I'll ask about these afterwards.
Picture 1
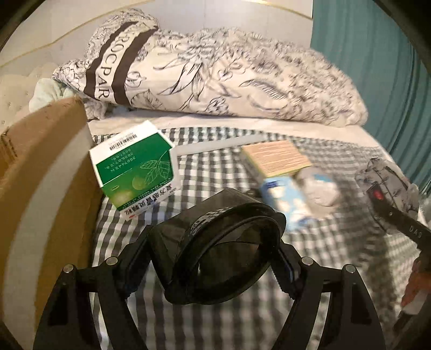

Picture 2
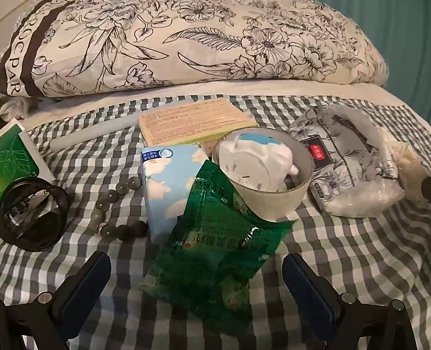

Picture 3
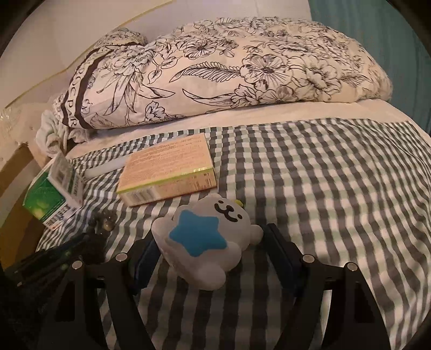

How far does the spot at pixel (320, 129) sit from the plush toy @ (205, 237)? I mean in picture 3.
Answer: Close to 21.5 cm.
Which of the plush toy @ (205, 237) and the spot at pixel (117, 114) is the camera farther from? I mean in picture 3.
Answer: The more distant is the spot at pixel (117, 114).
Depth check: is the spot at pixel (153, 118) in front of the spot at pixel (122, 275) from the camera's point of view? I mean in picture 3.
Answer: no
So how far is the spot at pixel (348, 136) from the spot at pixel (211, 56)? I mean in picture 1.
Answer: My estimate is 48.2 cm.
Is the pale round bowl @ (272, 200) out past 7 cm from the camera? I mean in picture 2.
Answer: yes
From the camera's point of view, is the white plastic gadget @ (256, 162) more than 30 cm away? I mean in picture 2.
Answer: no
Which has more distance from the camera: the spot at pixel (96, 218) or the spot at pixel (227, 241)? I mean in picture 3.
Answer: Looks like the spot at pixel (96, 218).
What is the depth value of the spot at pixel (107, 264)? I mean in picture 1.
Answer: It's about 6.6 cm away.
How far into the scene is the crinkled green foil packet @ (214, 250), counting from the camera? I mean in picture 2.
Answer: It's about 10.0 cm away.
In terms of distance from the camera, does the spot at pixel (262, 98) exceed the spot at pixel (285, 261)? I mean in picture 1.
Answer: yes
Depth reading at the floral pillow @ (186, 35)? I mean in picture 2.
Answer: 30.2 cm or so.
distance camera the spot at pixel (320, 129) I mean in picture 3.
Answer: I'd estimate 19.4 cm.
